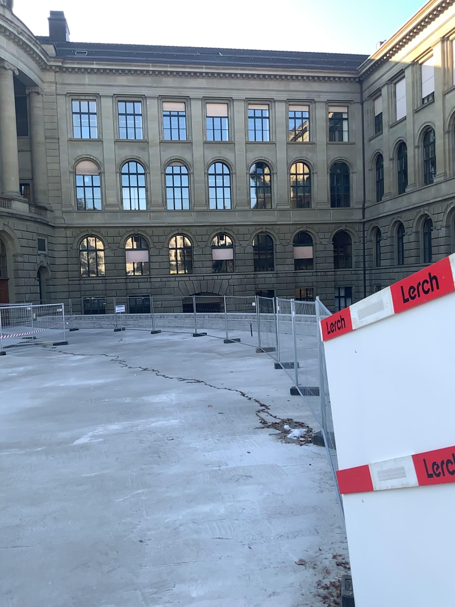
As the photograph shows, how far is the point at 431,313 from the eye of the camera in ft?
7.56

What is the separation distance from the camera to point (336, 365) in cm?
333

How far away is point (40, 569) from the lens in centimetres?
412

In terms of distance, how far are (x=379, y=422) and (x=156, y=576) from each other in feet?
7.82

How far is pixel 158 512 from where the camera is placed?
498 cm

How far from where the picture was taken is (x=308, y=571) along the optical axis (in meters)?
3.98

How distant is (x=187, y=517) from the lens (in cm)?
487

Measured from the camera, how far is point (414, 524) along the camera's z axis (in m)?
2.48

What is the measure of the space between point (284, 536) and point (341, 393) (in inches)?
75.5

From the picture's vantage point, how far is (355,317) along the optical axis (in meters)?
2.97

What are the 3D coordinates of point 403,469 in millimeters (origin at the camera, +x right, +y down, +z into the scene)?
(905, 885, 2584)

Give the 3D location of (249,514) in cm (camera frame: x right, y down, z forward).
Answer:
(22, 210, 487)

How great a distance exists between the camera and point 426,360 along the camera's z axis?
236 cm

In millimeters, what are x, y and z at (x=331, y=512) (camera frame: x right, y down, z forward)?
(1023, 2092, 4898)
